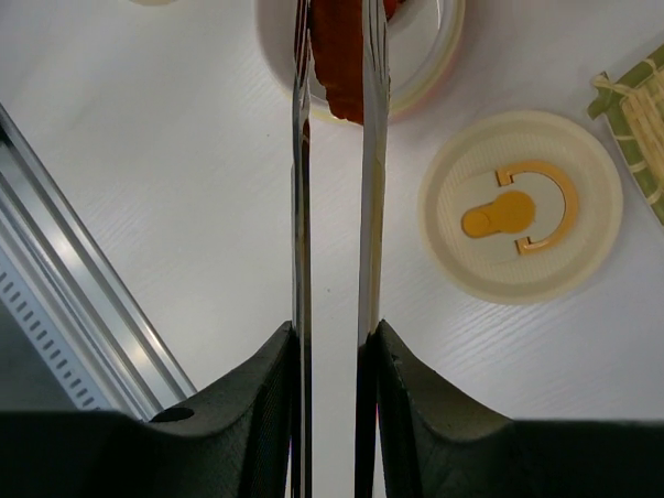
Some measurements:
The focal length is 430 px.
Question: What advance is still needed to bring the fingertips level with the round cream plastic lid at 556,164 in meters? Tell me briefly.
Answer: Approx. 0.122 meters.

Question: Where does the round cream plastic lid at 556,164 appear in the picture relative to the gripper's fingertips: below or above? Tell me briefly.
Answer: In the picture, the round cream plastic lid at 556,164 is above the gripper's fingertips.

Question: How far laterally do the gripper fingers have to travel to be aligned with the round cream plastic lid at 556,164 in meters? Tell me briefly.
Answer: 0.124 meters to the right, approximately.

